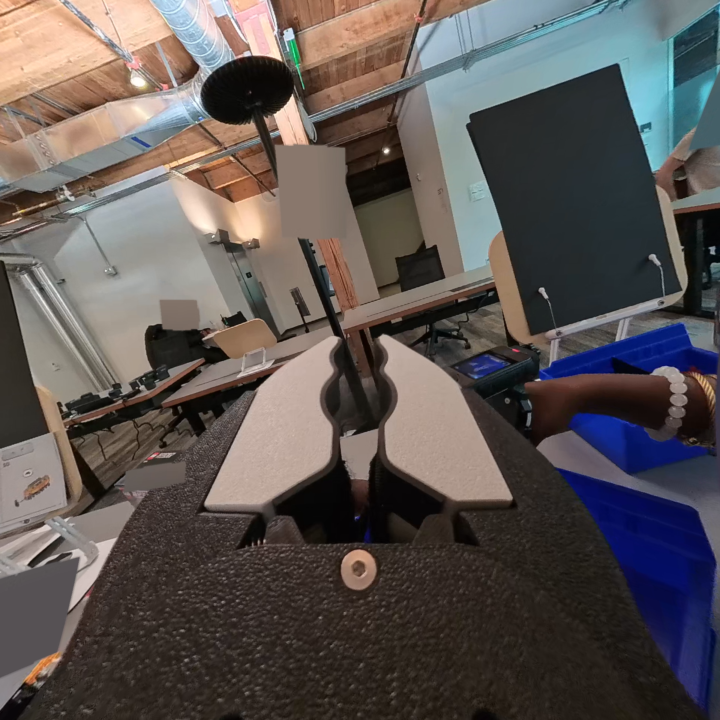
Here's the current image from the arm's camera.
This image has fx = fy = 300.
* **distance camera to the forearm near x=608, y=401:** 293 millimetres
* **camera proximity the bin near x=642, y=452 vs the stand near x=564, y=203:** the bin
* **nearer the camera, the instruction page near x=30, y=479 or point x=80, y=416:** the instruction page near x=30, y=479
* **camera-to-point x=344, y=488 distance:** 363 millimetres
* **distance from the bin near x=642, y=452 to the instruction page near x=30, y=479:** 953 millimetres
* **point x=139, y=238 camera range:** 4316 millimetres
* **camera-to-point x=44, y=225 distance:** 4006 millimetres
